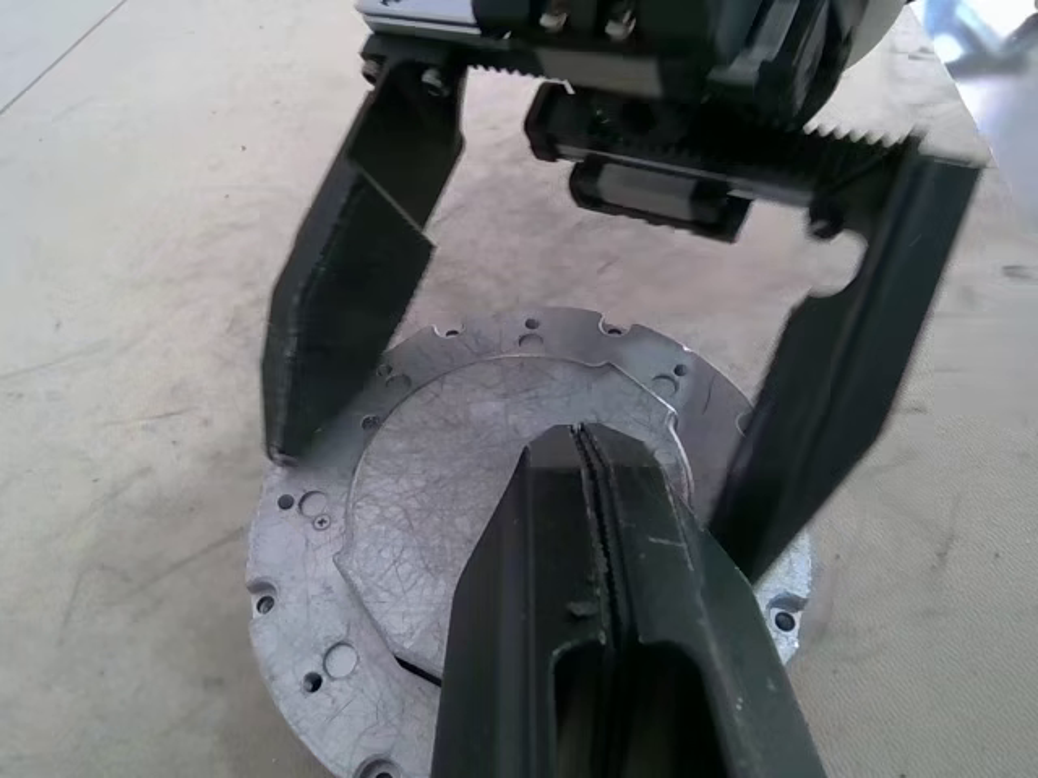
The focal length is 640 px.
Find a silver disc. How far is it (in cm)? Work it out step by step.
Pixel: (365, 530)
Edge pixels: (271, 689), (656, 333)
Apparent size = √((656 - 271)² + (689 - 333)²) = 524 px
Actual size ≈ 9.3 cm
Depth = focal length × actual size / apparent size = 640 × 9.3 / 524 = 11.4 cm
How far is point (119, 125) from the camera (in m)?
0.226
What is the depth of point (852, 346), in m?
0.079
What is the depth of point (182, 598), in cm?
12.4
